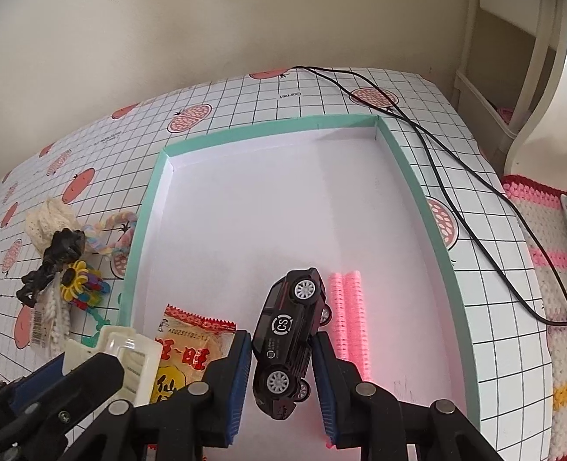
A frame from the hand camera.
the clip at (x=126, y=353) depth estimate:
12.3 cm
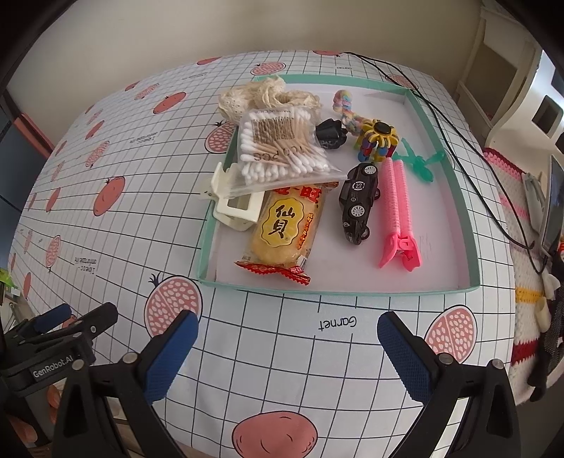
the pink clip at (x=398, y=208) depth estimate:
16.8 cm
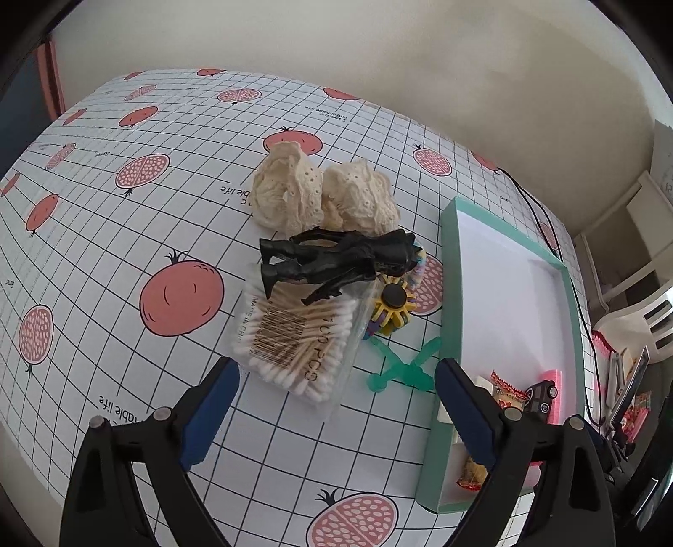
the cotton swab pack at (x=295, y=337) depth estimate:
14.5 cm
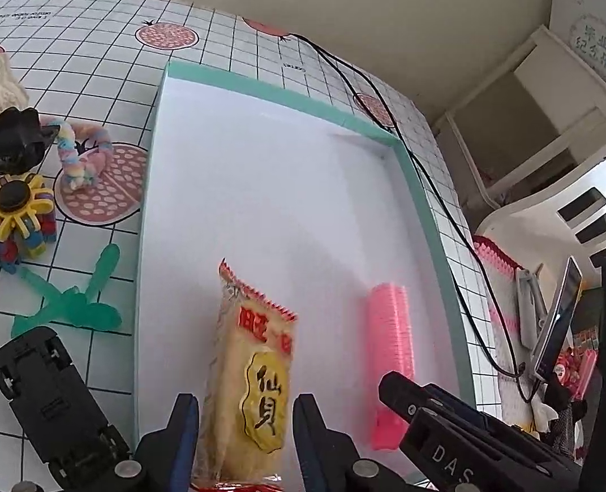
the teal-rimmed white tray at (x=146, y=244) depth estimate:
17.6 cm
